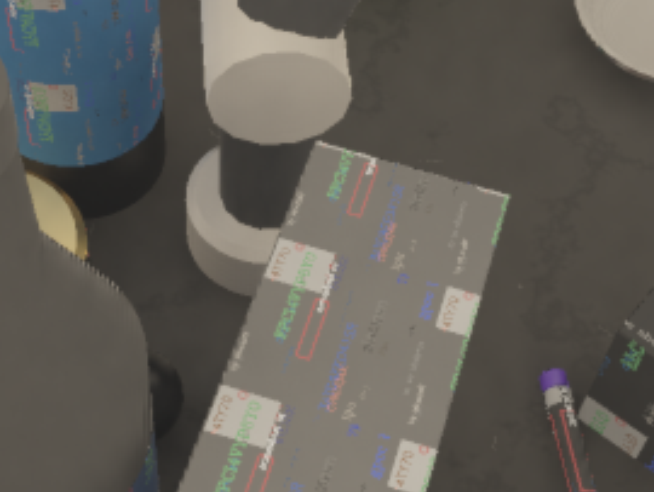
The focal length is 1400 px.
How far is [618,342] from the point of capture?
531 mm

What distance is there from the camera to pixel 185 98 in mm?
669

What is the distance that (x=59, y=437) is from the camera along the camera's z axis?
1.152 ft

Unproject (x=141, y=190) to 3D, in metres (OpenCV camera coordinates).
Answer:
(-0.083, -0.025, 0.631)

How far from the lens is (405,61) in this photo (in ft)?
2.265

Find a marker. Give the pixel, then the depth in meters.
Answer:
[575,461], 0.564 meters

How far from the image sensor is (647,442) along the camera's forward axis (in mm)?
563

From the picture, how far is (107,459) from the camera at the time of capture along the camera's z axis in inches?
14.49

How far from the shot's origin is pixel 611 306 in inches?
24.37

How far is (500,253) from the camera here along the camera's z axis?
0.631m
